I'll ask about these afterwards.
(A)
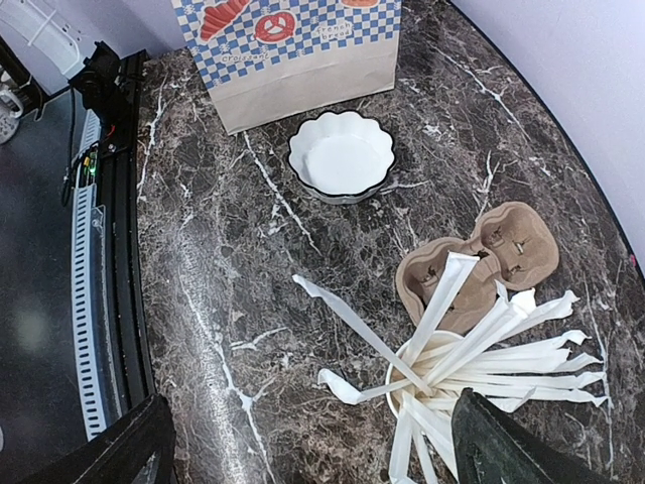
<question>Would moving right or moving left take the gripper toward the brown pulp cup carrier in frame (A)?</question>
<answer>right</answer>
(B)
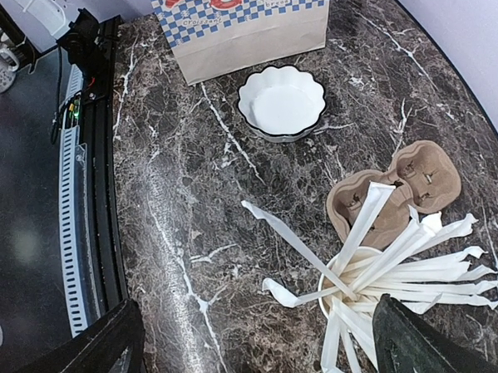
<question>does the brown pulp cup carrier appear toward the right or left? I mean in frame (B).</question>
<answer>right</answer>
